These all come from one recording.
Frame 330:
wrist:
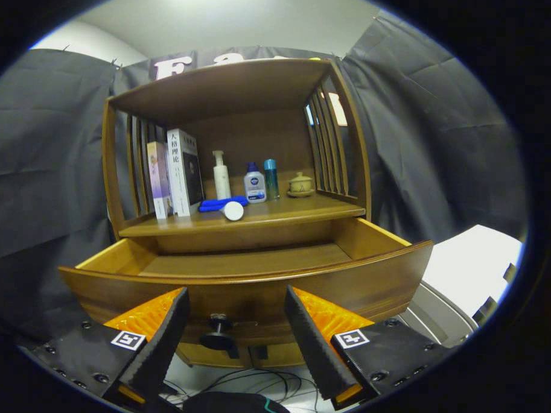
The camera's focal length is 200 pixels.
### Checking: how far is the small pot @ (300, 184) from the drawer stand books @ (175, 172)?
0.359 m.

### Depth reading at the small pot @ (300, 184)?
0.596 m.

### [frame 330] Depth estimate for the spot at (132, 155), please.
0.414 m.

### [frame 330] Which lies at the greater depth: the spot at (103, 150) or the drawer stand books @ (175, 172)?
The drawer stand books @ (175, 172).

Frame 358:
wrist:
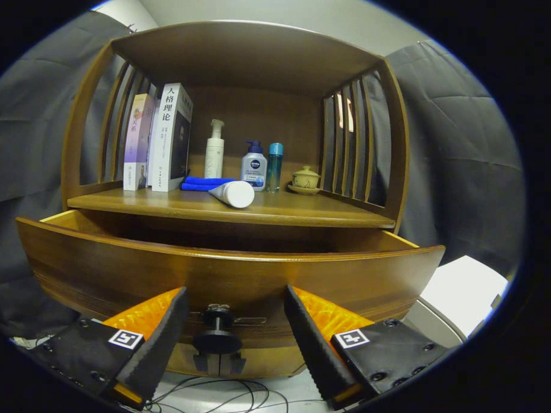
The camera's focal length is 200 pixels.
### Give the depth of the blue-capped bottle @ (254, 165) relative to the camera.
0.457 m.

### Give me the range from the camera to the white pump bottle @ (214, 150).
0.441 m.

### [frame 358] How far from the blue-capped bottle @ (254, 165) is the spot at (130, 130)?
0.296 m.

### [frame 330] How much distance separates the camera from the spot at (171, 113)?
0.504 m.

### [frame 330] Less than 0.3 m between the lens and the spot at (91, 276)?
Yes.

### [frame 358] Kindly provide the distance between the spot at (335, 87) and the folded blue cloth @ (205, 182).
0.483 m.

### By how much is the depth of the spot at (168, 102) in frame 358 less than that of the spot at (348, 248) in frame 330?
0.106 m.

